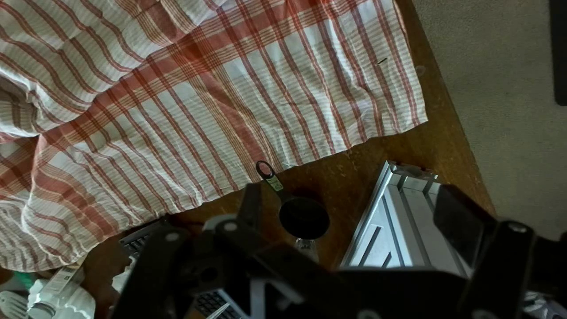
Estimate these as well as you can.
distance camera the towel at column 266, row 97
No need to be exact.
47 centimeters
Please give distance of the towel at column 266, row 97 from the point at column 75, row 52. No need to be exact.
27 centimeters
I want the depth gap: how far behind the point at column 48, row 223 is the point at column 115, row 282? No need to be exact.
9 centimeters
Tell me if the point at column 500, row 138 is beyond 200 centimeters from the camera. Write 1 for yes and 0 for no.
0
